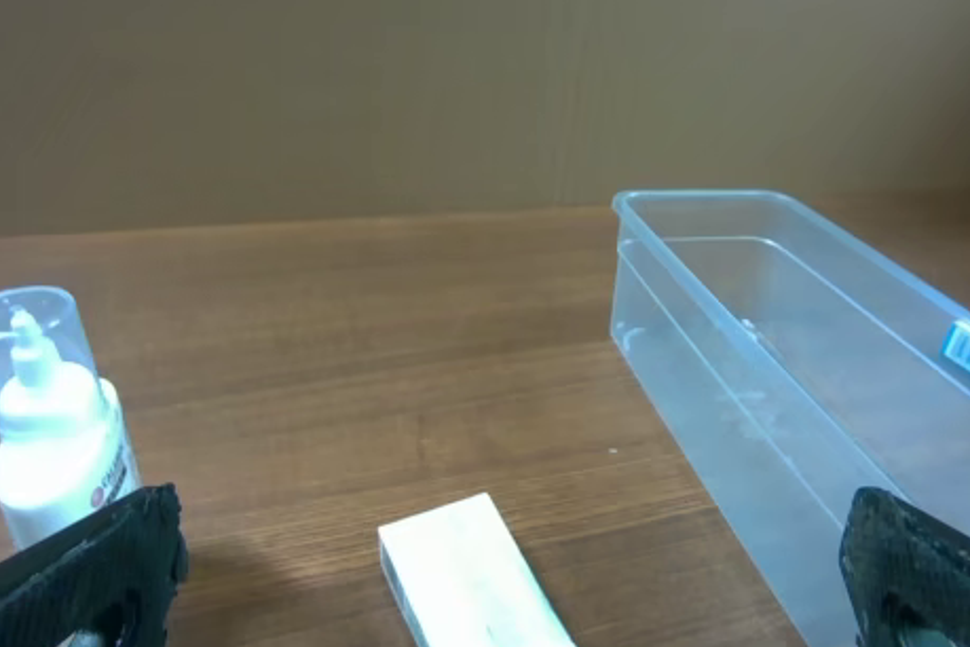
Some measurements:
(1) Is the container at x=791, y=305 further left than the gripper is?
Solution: No.
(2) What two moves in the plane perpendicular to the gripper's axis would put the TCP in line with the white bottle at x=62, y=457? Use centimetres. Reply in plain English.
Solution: In the gripper's own frame, pointing the fingers straight at the white bottle at x=62, y=457 calls for a shift of 13.9 centimetres left and 6.9 centimetres down.
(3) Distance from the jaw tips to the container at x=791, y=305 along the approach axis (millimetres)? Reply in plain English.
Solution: The fingertips would draw level with the container at x=791, y=305 after a forward move of 335 millimetres.
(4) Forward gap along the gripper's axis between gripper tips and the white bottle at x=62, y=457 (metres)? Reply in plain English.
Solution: The approach-axis offset between the TCP and the white bottle at x=62, y=457 is 0.092 metres.
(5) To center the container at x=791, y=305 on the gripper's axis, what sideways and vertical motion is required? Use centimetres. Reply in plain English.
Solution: The sideways and vertical offset from the gripper's axis to the container at x=791, y=305 is 18.4 centimetres right and 14.6 centimetres down.
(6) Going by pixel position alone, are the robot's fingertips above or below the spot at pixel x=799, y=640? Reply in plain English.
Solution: In the photo, the robot's fingertips are above the spot at pixel x=799, y=640.
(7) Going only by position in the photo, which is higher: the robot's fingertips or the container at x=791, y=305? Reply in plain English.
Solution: In the photo, the container at x=791, y=305 appears higher than the robot's fingertips.
